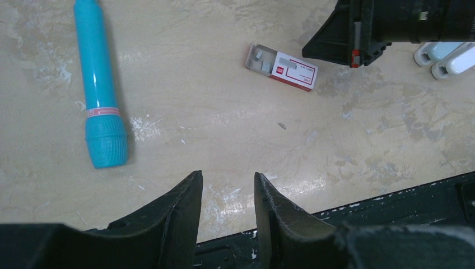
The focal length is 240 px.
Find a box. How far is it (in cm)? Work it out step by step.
Pixel: (271, 63)
Edges: (248, 54), (315, 80)
Size in the image = √((315 − 248)² + (80 − 54)²) = 72 px
Physical size ≈ 10.6 cm
Distance from the camera = focal length × physical size / size in the image = 240 × 10.6 / 72 = 35.3 cm
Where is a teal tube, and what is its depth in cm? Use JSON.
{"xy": [106, 135], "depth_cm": 27.5}
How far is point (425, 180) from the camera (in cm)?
41.3
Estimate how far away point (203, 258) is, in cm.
32.8
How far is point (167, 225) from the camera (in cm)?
7.4
